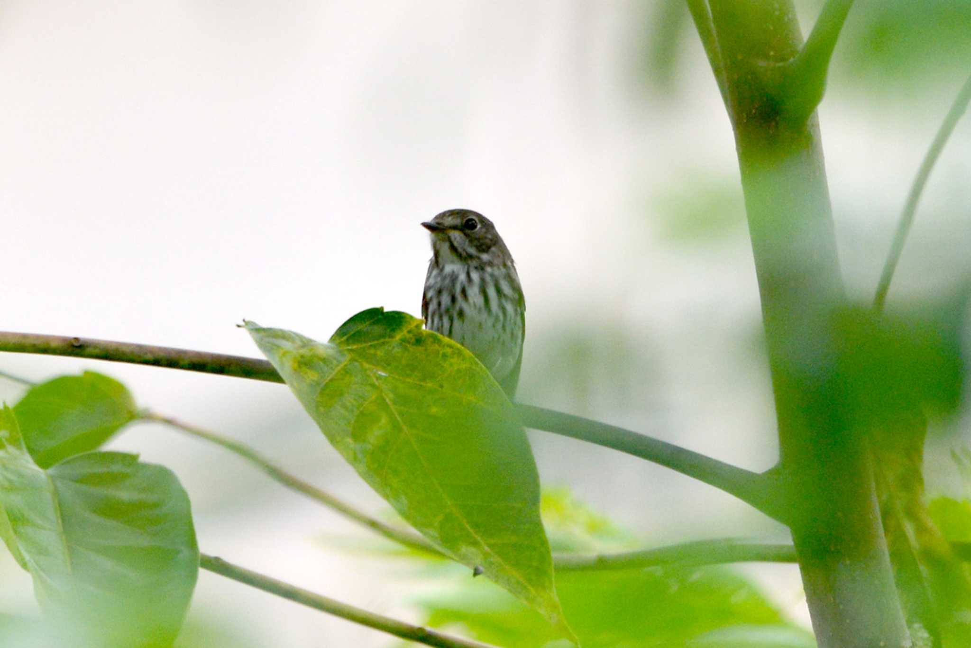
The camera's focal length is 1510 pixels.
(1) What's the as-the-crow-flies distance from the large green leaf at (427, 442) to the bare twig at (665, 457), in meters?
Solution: Straight line: 0.085 m.
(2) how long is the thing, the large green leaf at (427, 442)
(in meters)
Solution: 0.148 m, roughly.
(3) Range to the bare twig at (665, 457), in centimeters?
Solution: It's roughly 53.1 cm from the lens.
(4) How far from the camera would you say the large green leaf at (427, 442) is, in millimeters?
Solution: It's 511 mm away.
